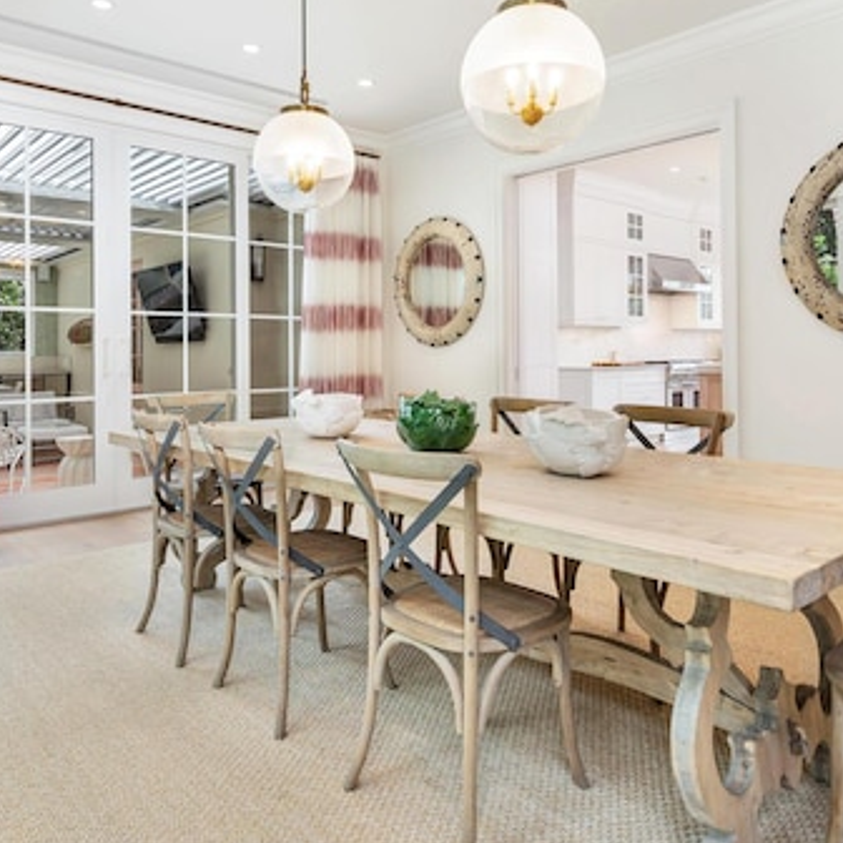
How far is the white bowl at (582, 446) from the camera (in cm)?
199.8
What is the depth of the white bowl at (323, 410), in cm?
279.7
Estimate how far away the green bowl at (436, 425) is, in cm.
231.4
